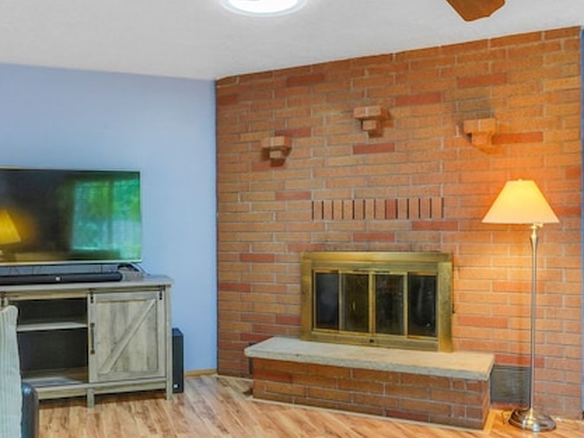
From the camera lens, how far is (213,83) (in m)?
4.04

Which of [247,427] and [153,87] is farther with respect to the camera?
[153,87]

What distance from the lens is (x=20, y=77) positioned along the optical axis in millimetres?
3602

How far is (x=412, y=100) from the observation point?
3445 mm

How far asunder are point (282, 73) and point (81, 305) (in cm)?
213

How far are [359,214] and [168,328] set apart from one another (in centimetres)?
144

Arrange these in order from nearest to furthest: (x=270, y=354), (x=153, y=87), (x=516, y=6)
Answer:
(x=516, y=6), (x=270, y=354), (x=153, y=87)

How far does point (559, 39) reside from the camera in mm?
3106

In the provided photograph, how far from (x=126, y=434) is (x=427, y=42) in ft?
9.31

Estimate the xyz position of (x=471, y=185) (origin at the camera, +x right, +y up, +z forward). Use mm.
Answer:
(1081, 201, 3303)

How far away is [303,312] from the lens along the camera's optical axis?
361cm

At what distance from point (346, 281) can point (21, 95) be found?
8.21ft

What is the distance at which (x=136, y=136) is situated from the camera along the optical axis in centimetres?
387

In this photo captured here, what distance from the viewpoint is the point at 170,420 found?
304cm

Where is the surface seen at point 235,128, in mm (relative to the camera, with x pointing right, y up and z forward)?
(-411, 662, 3948)

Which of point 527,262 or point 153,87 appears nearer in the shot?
point 527,262

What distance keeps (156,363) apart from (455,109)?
8.00 feet

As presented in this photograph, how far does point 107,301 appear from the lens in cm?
327

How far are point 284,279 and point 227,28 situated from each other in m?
1.68

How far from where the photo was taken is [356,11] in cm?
282

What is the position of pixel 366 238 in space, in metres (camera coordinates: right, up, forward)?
(0.48, -0.13, 3.55)

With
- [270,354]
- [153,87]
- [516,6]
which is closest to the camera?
[516,6]

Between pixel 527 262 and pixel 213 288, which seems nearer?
pixel 527 262
